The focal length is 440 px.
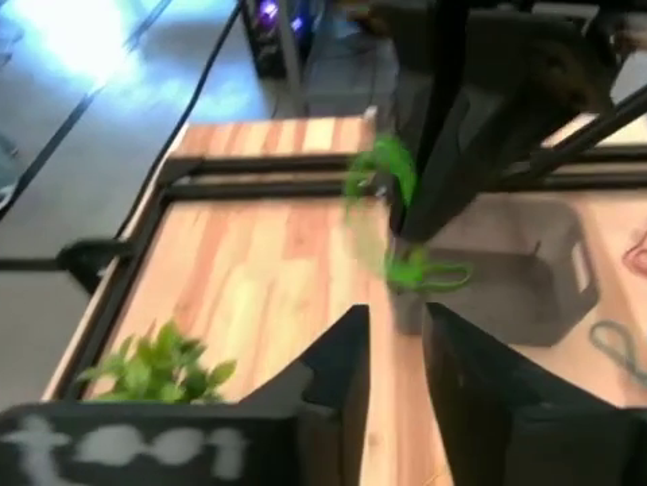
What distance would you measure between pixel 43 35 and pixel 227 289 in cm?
385.4

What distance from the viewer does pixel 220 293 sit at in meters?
0.536

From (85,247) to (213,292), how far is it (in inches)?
6.69

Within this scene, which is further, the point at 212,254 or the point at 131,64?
the point at 131,64

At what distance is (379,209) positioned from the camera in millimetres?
581

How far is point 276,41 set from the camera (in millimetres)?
2480

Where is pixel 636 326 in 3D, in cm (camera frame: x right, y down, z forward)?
(33.1, 8.8, 43.1)

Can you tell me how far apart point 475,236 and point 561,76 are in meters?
0.439

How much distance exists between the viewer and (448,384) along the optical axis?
0.082m

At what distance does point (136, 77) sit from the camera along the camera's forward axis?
2.850 metres

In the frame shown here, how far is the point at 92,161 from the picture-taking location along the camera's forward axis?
2.289m

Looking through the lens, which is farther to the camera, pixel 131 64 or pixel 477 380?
pixel 131 64

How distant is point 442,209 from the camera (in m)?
0.148

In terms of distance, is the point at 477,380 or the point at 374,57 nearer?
the point at 477,380

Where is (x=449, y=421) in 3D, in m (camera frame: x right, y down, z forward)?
(0.025, 0.035, 0.083)

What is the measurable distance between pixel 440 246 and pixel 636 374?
24.4 centimetres

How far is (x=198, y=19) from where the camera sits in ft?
10.992

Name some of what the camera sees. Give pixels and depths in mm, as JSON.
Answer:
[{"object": "bin", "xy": [533, 276], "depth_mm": 486}]
